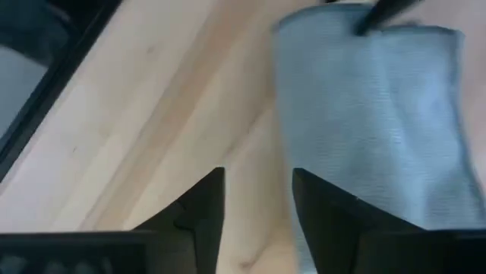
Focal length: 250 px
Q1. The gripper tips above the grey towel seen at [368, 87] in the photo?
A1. no

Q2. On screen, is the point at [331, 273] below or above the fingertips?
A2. below

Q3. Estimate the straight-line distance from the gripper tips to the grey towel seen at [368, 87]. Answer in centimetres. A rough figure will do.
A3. 8 cm

